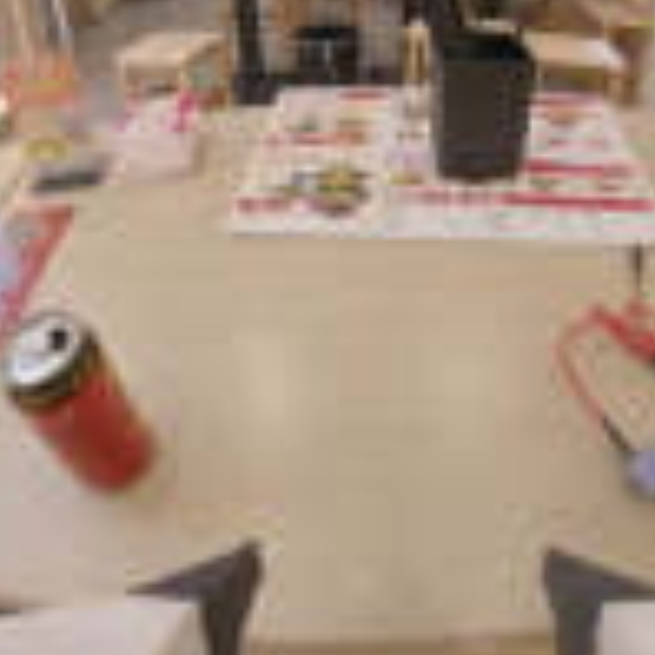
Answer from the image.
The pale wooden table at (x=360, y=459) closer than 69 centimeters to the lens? Yes.
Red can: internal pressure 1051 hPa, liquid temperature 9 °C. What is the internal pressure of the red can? 1051 hPa
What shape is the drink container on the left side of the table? It is a cylinder.
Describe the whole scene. A pale wood table holds a red can, a large printed sheet with pictures of food, a black container and a red cable. A colourful card and a pale pink and white item sit toward the far left, and light wooden stools stand in the background. The two dark jaws of a gripper reach in from the bottom of the view.
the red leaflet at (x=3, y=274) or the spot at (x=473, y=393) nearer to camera The spot at (x=473, y=393) is the nearer one.
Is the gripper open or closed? The gripper is open, with a wide gap between its two jaws.
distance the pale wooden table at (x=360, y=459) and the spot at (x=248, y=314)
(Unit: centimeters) The distance is about 15.6 centimeters.
